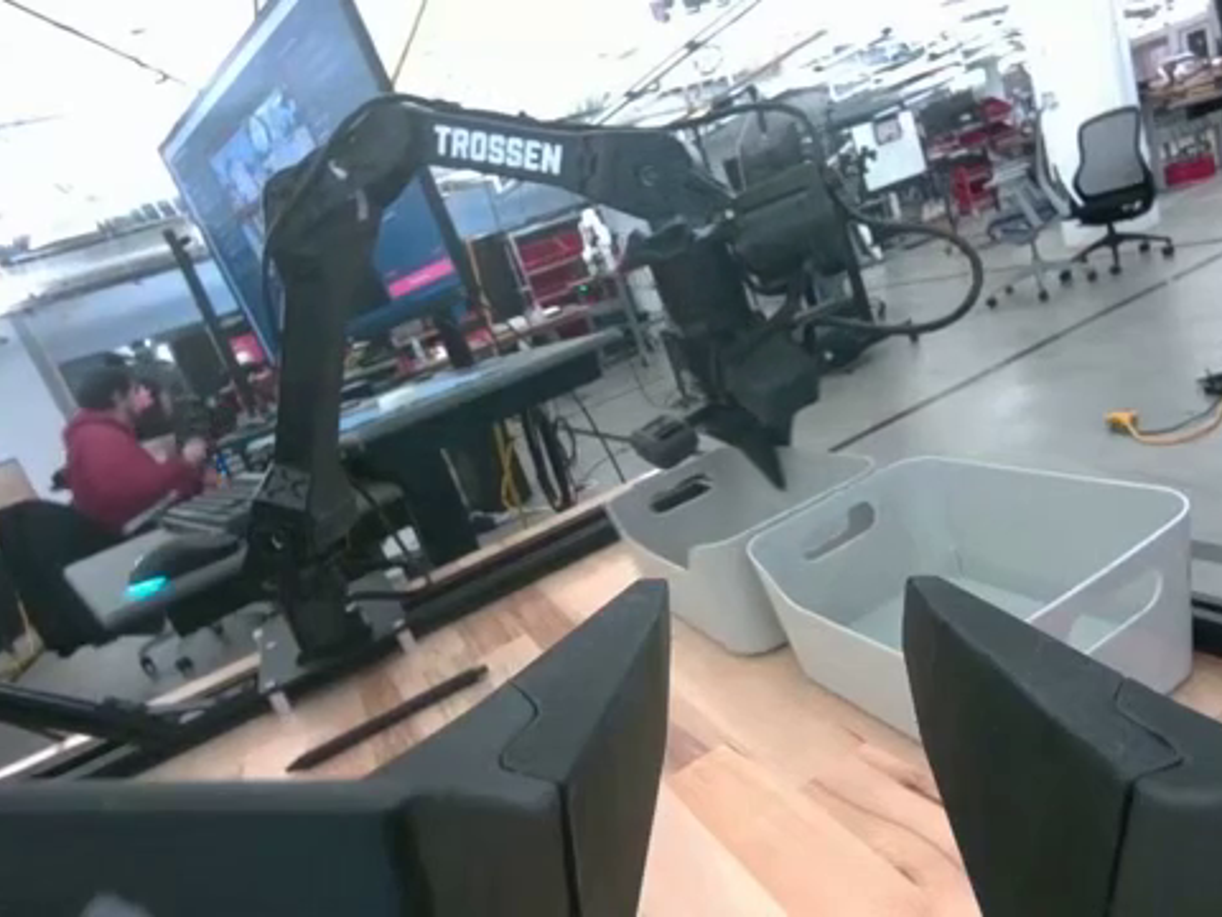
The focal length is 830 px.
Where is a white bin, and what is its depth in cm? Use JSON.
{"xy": [1065, 546], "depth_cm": 42.9}
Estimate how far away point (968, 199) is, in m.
5.589
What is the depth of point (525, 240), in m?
4.572
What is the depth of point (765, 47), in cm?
506.4
